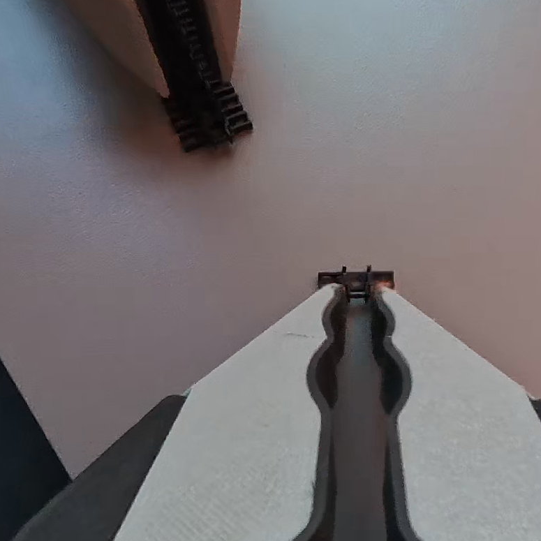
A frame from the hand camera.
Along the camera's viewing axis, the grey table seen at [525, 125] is 170 mm out.
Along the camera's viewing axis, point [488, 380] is 93 mm out.
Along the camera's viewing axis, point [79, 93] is 183 mm out.
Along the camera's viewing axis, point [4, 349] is 156 mm out.
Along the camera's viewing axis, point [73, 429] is 147 mm out.
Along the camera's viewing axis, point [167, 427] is 90 mm out.
